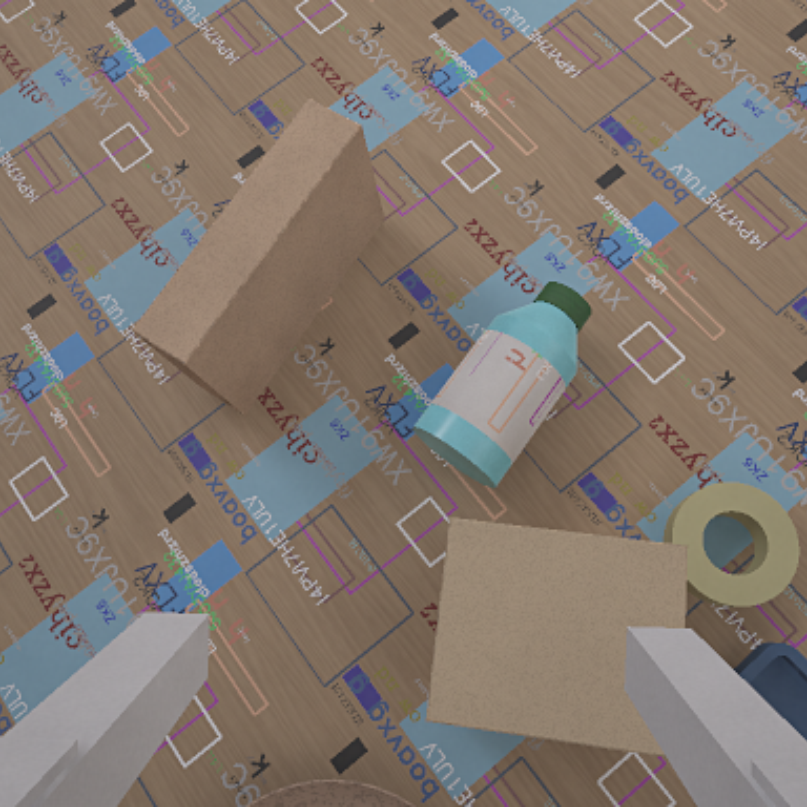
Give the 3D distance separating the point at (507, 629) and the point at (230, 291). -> 199 mm.
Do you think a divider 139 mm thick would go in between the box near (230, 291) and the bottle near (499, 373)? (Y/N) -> N.
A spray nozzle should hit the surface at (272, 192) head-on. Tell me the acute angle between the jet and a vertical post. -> 0 degrees.
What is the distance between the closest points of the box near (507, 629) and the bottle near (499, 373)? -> 25 mm.
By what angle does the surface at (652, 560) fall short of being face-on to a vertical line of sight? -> 0 degrees.
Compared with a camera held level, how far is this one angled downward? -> 73 degrees.
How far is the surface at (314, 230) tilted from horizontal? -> 90 degrees.
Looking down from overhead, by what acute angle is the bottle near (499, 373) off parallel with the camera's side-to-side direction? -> 53 degrees.
